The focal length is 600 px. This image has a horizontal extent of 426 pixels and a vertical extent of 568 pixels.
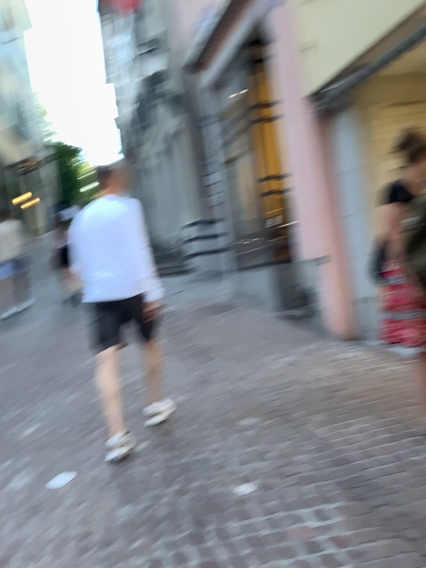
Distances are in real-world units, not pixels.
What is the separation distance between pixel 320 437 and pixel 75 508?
1482 mm

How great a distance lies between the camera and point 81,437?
388cm

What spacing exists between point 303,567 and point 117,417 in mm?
1783

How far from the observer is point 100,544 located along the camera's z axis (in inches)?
103

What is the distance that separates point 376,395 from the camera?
13.6 ft

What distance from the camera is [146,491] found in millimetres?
3094

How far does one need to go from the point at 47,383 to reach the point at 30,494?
64.0 inches

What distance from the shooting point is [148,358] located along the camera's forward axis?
4289 millimetres

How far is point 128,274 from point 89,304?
31 centimetres

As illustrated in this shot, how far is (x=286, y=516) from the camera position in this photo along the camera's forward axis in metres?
2.75

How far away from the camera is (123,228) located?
12.2 ft

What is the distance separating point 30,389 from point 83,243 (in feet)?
5.22

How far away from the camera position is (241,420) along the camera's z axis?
4.01 m

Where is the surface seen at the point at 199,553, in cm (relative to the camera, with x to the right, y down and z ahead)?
(-6, 111, 249)

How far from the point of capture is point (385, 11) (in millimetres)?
4190

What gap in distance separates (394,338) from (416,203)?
904mm

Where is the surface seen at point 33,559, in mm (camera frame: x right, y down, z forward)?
(-767, 1170, 2557)

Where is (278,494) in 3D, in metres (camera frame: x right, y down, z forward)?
(0.32, 1.03, 2.96)
